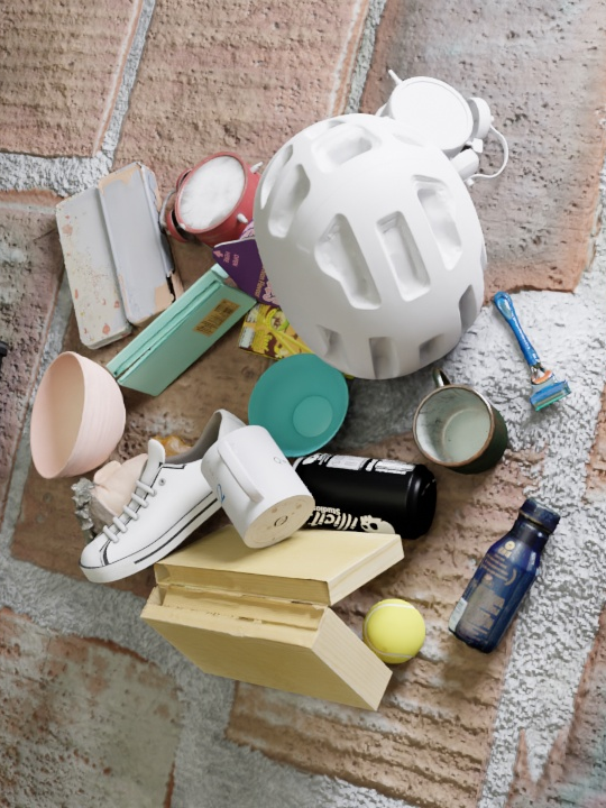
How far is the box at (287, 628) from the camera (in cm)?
106.3
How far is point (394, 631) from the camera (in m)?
1.036
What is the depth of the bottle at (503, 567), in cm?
103.7
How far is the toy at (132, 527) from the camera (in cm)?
121.5
